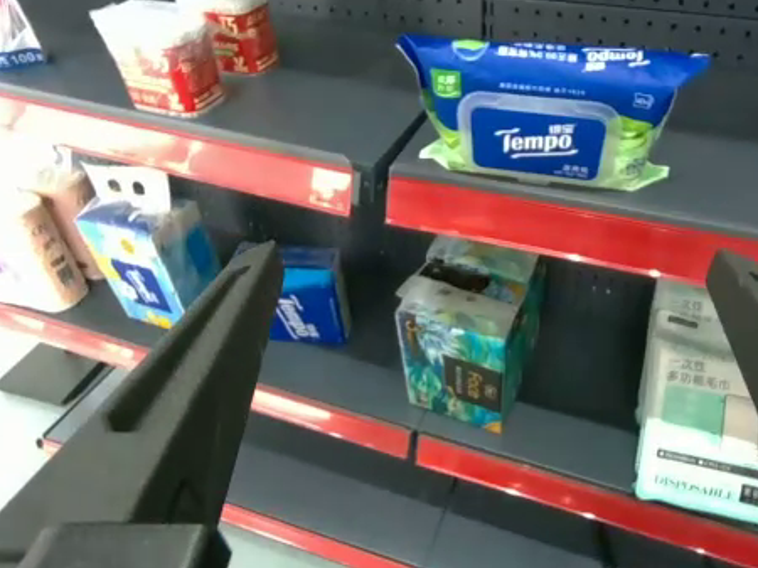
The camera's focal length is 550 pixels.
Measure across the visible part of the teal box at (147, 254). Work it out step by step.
Actual span ≈ 15.1 cm
Endpoints: (106, 277), (201, 226)
Span in pixels = √((201 − 106)² + (277 − 226)²) = 108 px
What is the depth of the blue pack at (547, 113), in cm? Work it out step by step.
Actual span ≈ 9.3 cm
Endpoints: (541, 180), (554, 44)
Span in pixels = √((554 − 541)² + (180 − 44)²) = 137 px
Distance = focal length × actual span / span in pixels = 550 × 9.3 / 137 = 37.3 cm
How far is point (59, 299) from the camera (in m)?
0.832
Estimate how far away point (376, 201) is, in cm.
44.4
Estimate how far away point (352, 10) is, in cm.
65.0
